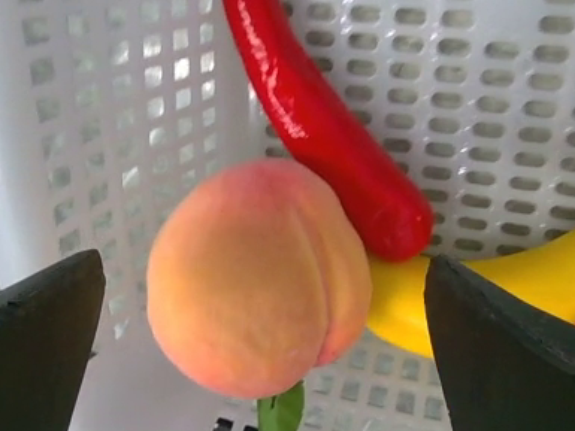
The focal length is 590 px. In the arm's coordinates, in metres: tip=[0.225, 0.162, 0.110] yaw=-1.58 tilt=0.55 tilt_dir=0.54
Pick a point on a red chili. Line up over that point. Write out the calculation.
Red chili: pixel (323, 136)
Going straight down, the gripper lands at: (293, 219)
Error right in the picture ≈ -0.001 m
Error up in the picture ≈ 0.014 m
Picture right, in the arm's axes = (cos(yaw), sin(yaw)) = (cos(-1.58), sin(-1.58)) = (-0.009, -1.000)
Picture up, in the arm's axes = (-sin(yaw), cos(yaw)) = (1.000, -0.009)
Move = error right × picture right + error up × picture up = -0.001 × (-0.009, -1.000) + 0.014 × (1.000, -0.009) = (0.014, 0.001) m
Target = tip + move = (0.225, 0.162) + (0.014, 0.001) = (0.239, 0.163) m
Length of the move = √(0.014² + 0.001²) = 0.014 m
Already lined up (within 0.02 m)? 0.014 < 0.02, so yes
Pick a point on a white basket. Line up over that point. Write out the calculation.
White basket: pixel (523, 6)
Going straight down, the gripper lands at: (293, 219)
Error right in the picture ≈ 0.058 m
Error up in the picture ≈ 0.056 m
Picture right, in the arm's axes = (cos(yaw), sin(yaw)) = (cos(-1.58), sin(-1.58)) = (-0.009, -1.000)
Picture up, in the arm's axes = (-sin(yaw), cos(yaw)) = (1.000, -0.009)
Move = error right × picture right + error up × picture up = 0.058 × (-0.009, -1.000) + 0.056 × (1.000, -0.009) = (0.055, -0.059) m
Target = tip + move = (0.225, 0.162) + (0.055, -0.059) = (0.280, 0.103) m
Length of the move = √(0.055² + (-0.059)²) = 0.081 m
Already lined up (within 0.02 m)? 0.081 ≥ 0.02, so no
